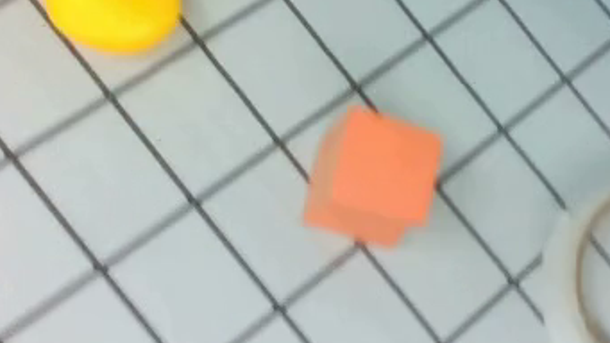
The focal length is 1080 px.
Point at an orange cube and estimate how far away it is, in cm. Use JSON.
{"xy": [380, 163], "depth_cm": 37.1}
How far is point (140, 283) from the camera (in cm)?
36.7
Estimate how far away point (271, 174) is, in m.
0.396
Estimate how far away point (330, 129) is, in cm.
39.2
